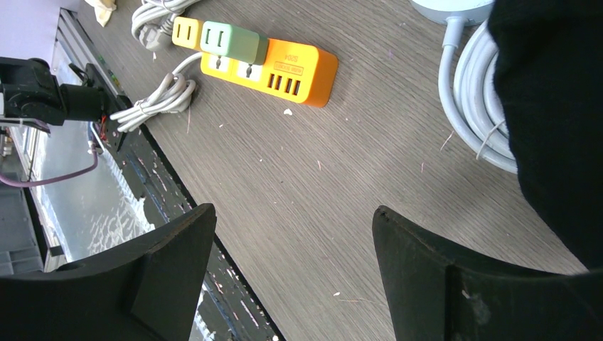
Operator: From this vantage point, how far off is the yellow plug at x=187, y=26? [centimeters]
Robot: 28.2
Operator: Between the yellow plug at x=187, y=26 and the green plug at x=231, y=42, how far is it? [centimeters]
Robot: 6.4
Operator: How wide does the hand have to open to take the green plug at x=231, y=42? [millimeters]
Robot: 25
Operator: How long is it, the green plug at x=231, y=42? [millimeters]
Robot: 57
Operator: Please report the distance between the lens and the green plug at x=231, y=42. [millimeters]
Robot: 250
